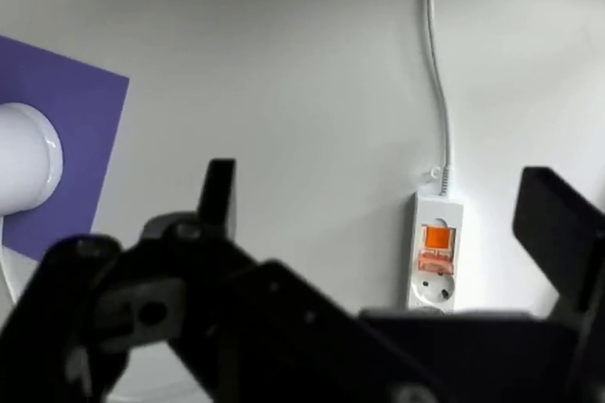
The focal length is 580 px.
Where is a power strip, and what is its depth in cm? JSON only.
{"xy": [438, 211], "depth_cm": 56.5}
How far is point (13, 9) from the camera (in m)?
0.716
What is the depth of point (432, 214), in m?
0.566
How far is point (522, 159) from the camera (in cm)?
57.8
